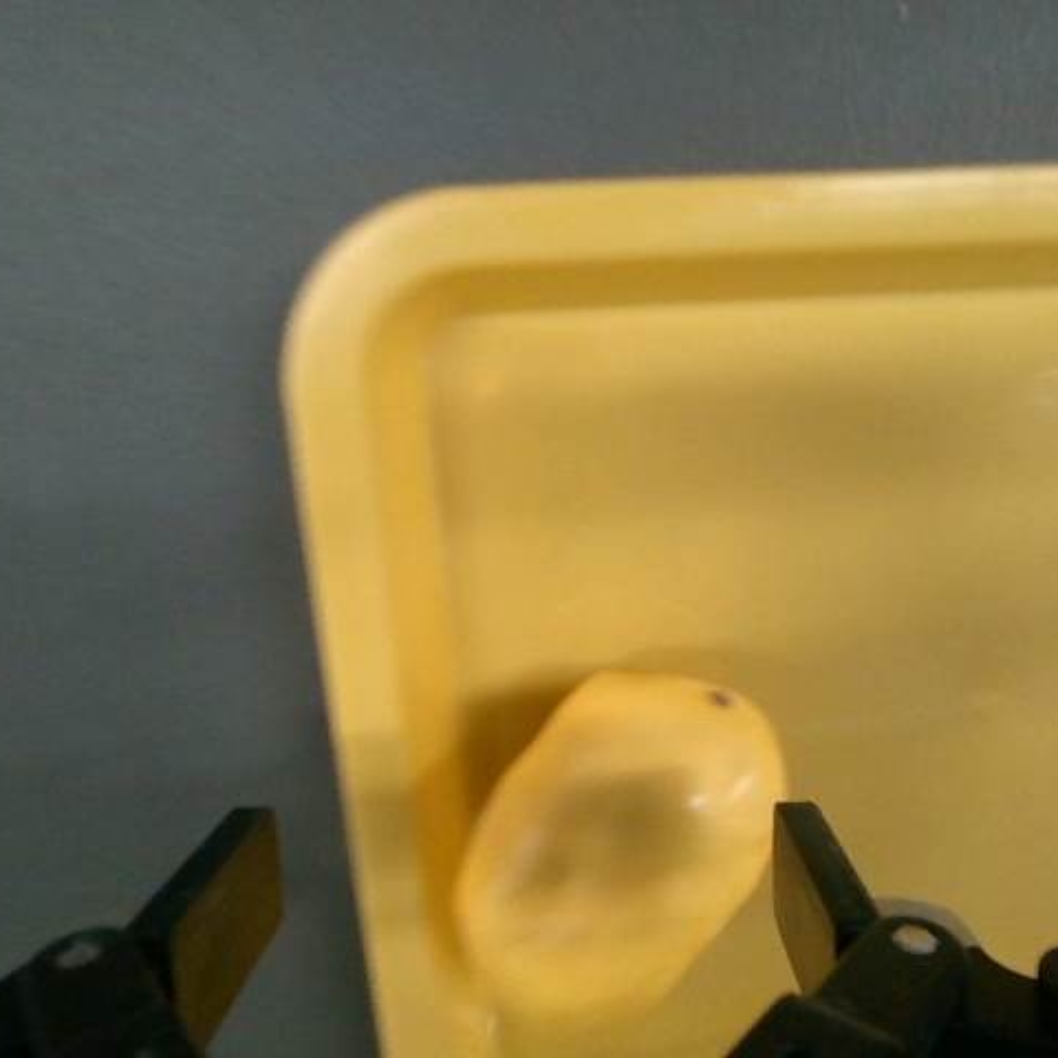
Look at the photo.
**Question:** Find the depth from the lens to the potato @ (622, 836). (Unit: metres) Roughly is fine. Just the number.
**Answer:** 0.18

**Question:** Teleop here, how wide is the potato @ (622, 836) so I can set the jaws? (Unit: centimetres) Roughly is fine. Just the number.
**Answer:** 6

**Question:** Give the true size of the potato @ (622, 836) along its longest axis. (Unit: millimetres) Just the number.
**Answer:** 89

